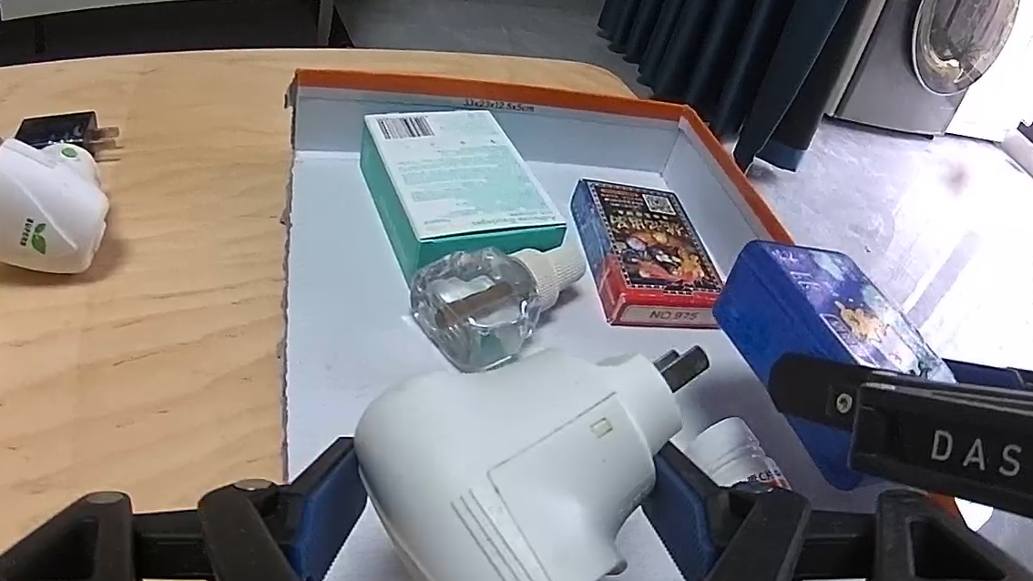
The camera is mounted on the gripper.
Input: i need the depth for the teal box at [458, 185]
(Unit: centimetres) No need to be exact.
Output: 30
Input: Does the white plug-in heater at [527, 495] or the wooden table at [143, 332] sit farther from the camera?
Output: wooden table
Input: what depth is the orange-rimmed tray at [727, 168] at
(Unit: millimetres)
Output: 346
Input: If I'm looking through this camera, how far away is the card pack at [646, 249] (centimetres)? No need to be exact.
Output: 31
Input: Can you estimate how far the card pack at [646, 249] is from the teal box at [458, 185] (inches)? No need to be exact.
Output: 4
